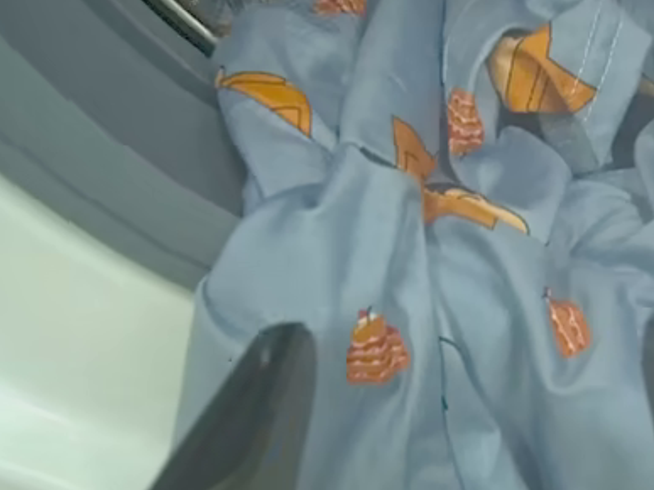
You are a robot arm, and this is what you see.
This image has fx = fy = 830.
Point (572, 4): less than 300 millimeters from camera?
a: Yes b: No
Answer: a
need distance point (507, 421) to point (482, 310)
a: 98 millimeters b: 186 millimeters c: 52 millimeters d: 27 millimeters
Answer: d
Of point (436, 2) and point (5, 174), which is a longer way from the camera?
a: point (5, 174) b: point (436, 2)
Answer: b
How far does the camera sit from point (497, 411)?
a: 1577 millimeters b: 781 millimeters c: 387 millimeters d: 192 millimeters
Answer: d
